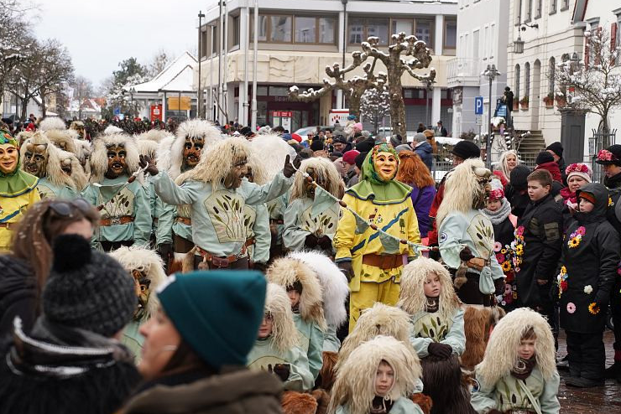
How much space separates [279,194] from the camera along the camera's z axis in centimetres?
983

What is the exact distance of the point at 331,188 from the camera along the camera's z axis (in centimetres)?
1087

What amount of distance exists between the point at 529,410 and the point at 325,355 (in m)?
1.88

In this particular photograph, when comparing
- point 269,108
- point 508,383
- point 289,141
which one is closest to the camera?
point 508,383

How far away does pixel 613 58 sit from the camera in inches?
1344

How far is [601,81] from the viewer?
34.9 m

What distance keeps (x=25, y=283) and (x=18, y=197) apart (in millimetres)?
5671

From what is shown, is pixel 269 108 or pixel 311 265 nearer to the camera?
pixel 311 265

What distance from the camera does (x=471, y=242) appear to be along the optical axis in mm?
9491

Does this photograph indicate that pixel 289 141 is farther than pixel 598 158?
Yes

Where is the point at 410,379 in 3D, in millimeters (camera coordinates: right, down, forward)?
(580, 998, 6291)

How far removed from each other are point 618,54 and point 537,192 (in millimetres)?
27380

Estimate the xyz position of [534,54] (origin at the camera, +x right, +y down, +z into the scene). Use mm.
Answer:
(9690, -6600, 47156)

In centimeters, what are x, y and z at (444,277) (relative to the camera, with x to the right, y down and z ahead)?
(103, 55, 839)

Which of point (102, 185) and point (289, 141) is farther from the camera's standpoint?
point (289, 141)

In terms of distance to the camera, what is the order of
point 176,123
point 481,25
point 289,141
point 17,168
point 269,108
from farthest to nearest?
point 269,108 → point 481,25 → point 176,123 → point 289,141 → point 17,168

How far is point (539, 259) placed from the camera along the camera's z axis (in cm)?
1019

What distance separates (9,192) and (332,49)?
6212 cm

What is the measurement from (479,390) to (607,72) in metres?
27.3

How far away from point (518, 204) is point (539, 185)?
4.57 ft

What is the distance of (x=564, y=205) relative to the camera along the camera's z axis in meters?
10.6

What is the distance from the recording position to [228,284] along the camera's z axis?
267 cm

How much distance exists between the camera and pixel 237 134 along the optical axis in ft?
34.6
